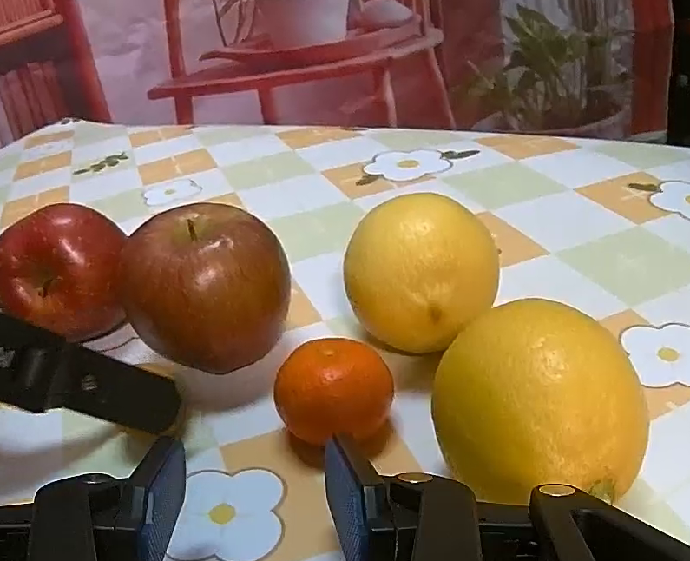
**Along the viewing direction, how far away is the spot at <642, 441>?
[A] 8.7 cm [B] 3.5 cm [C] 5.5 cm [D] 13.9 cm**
D

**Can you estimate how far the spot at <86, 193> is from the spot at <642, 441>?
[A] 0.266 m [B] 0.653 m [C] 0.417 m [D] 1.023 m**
C

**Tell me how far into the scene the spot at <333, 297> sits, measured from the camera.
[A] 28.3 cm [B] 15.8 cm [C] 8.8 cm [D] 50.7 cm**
A

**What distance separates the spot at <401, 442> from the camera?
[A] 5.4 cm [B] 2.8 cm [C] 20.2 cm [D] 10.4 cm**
C

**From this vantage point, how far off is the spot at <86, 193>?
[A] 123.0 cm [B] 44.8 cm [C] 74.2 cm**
B

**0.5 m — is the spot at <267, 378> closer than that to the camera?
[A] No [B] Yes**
B

